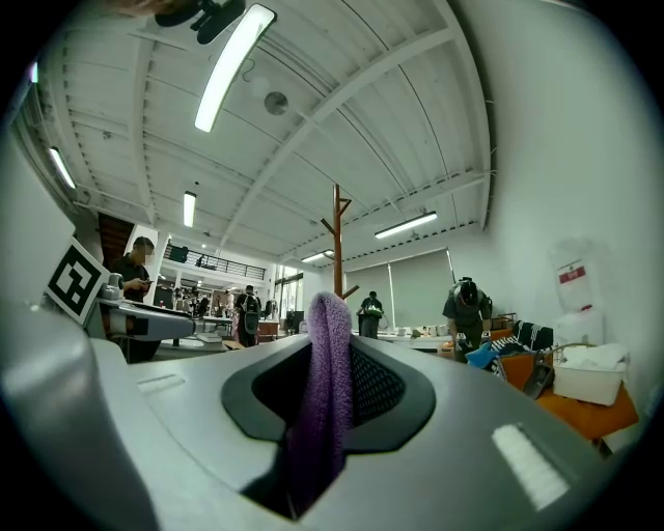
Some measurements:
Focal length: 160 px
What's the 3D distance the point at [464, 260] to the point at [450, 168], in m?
approx 2.316 m
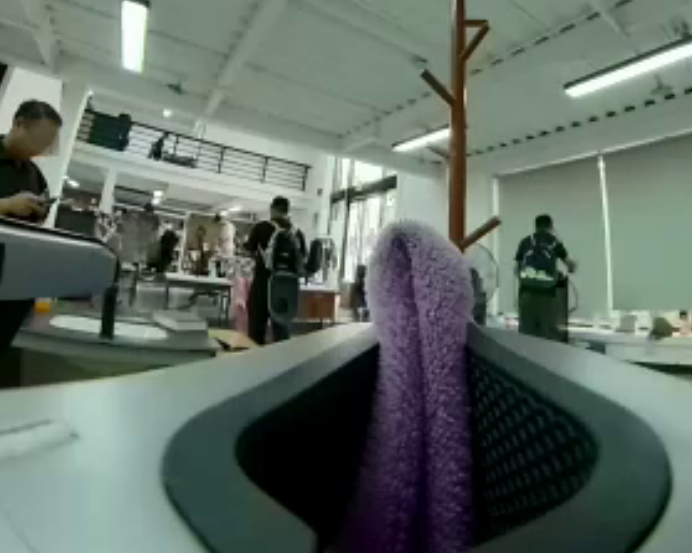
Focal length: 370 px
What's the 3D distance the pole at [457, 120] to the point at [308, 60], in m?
approx 2.911 m
